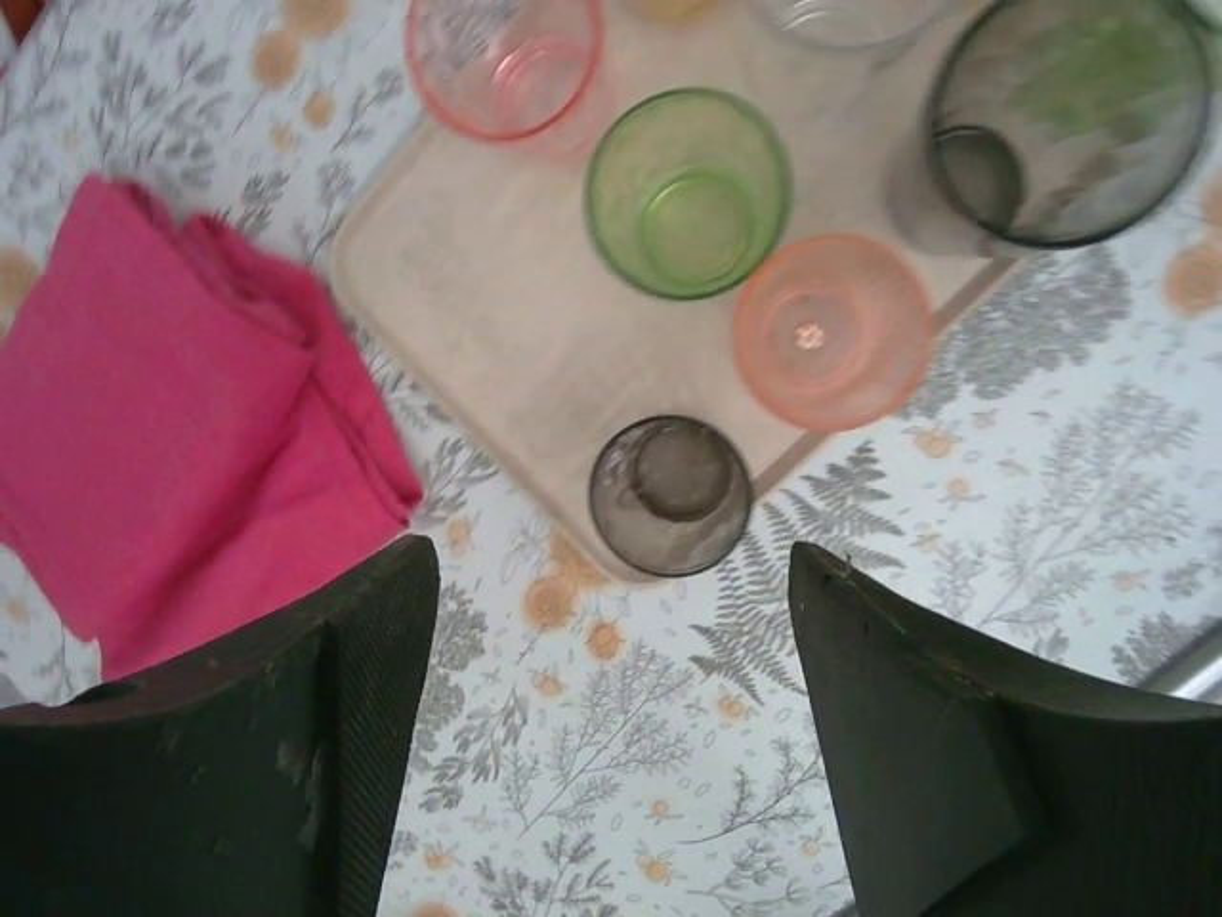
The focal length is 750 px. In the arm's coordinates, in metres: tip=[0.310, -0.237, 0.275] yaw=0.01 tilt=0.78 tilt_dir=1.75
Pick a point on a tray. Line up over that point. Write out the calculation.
Tray: at (464, 258)
Going straight down, the gripper lands at: (697, 443)
Gap right in the image: about -0.128 m
Gap up in the image: about 0.101 m
Image right, in the arm's axes = (cos(yaw), sin(yaw)) = (cos(0.01), sin(0.01)) = (1.000, 0.010)
Image up, in the arm's axes = (-sin(yaw), cos(yaw)) = (-0.010, 1.000)
Move = gap right * image right + gap up * image up = -0.128 * (1.000, 0.010) + 0.101 * (-0.010, 1.000) = (-0.129, 0.100) m
Goal = tip + move = (0.310, -0.237) + (-0.129, 0.100) = (0.181, -0.137) m
Length of the move = sqrt((-0.129)^2 + 0.100^2) = 0.163 m
Lined up already (within 0.02 m)? 0.163 >= 0.02, so no
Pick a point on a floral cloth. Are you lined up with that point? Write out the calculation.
Floral cloth: at (617, 753)
Going straight down, the gripper lands at: (697, 443)
Gap right in the image: about -0.047 m
Gap up in the image: about -0.187 m
Image right, in the arm's axes = (cos(yaw), sin(yaw)) = (cos(0.01), sin(0.01)) = (1.000, 0.010)
Image up, in the arm's axes = (-sin(yaw), cos(yaw)) = (-0.010, 1.000)
Move = gap right * image right + gap up * image up = -0.047 * (1.000, 0.010) + (-0.187) * (-0.010, 1.000) = (-0.045, -0.187) m
Goal = tip + move = (0.310, -0.237) + (-0.045, -0.187) = (0.265, -0.424) m
Length of the move = sqrt((-0.045)^2 + (-0.187)^2) = 0.192 m
Lined up (within 0.02 m)? 0.192 >= 0.02, so no
